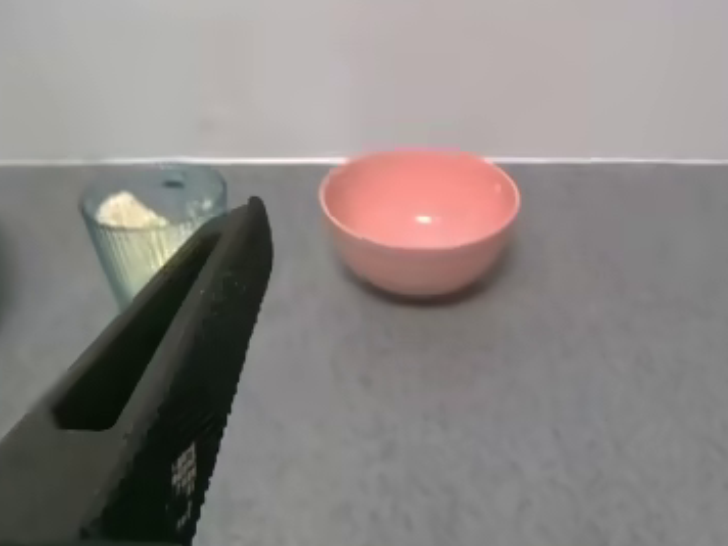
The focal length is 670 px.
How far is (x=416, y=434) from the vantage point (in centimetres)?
40.3

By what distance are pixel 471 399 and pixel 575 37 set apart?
1.272 ft

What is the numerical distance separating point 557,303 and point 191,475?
1.442ft

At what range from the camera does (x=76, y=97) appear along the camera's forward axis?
0.669 metres

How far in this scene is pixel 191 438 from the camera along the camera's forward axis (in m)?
0.092

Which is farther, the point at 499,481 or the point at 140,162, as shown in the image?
the point at 140,162

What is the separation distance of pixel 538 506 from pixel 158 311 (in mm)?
315

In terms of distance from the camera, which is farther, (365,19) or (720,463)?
(365,19)

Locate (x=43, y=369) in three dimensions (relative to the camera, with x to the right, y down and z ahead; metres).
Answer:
(-0.205, 0.062, 0.463)

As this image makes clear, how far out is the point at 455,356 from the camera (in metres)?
0.456

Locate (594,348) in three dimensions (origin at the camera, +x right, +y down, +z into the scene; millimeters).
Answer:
(164, 54, 455)

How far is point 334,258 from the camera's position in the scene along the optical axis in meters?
0.555

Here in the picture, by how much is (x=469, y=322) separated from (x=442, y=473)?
136mm

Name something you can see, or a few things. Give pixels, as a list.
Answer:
- cup (142, 225)

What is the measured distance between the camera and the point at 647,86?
25.11 inches

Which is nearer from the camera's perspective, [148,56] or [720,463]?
[720,463]

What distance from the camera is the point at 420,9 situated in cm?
61.0

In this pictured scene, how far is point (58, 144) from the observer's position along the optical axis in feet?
2.278
